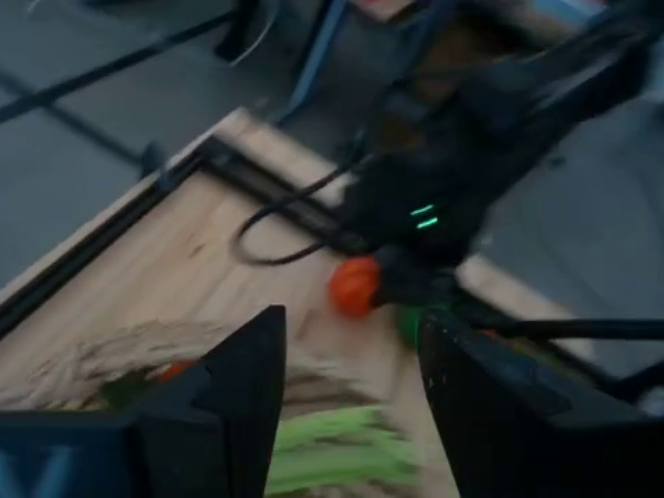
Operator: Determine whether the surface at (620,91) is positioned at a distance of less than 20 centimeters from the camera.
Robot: No
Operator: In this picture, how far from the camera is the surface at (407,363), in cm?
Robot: 59 centimeters
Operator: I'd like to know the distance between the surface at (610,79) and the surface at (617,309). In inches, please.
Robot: 101 inches
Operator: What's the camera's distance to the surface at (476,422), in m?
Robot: 0.08 meters
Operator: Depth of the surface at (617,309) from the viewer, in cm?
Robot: 258 centimeters
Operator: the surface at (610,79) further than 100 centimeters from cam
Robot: No
